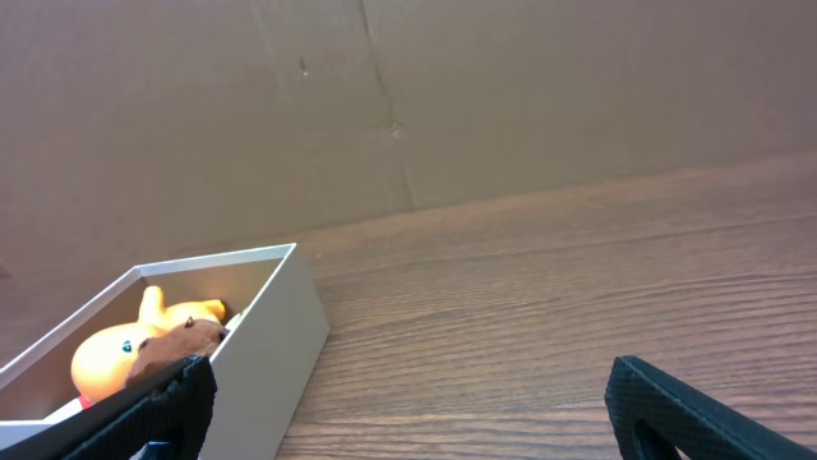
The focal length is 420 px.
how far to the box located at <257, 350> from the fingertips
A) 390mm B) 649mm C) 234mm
C
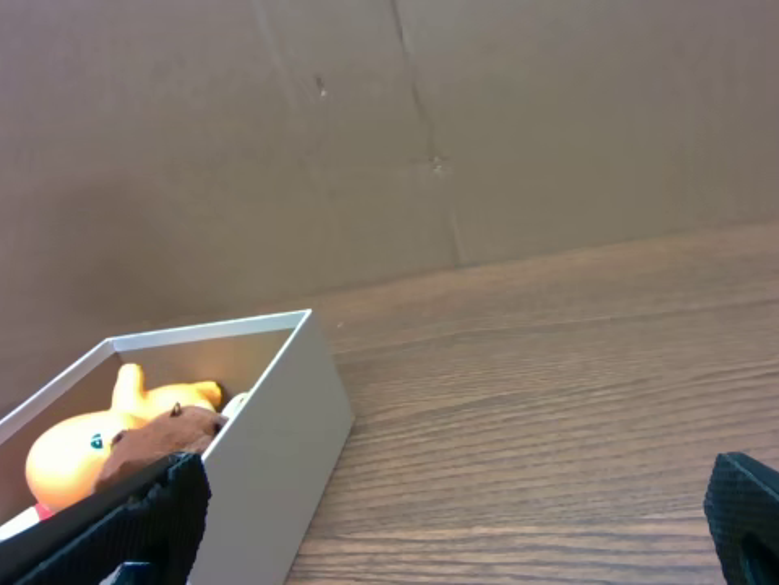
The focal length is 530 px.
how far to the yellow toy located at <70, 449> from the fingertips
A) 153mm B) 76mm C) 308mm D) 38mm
C
